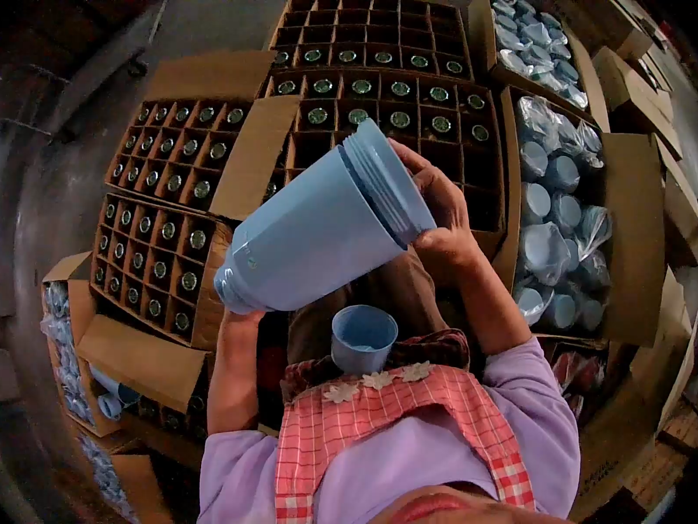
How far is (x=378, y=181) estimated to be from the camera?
0.718ft

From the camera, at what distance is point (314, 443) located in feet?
0.735

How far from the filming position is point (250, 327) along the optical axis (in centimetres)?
35.6

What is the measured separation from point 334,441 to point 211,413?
0.212m

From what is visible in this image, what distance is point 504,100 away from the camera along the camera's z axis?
1.890ft

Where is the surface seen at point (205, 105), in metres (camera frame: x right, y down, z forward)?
(-0.452, -0.507, 0.669)

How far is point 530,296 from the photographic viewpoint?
21.61 inches

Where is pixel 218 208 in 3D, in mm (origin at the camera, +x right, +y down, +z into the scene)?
(-337, -141, 635)

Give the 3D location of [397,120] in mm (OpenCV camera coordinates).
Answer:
(133, -369, 636)

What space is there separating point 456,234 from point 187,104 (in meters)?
0.914

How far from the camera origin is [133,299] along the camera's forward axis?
2.164 ft

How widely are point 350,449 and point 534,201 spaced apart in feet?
2.201

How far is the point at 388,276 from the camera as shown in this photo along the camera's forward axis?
0.413 m

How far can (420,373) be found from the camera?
0.977ft

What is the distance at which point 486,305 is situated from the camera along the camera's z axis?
31.9 centimetres
